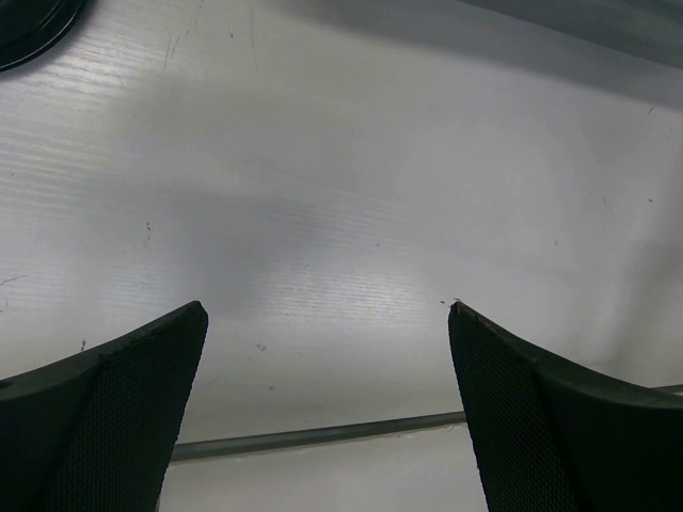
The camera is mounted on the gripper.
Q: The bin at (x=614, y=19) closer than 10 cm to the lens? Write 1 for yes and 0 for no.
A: 0
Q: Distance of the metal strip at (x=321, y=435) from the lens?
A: ~37.2 cm
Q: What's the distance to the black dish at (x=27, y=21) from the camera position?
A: ~19.8 cm
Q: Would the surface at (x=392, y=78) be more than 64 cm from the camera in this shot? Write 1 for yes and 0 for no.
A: 0
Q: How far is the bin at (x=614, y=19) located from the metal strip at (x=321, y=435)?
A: ~41.6 cm
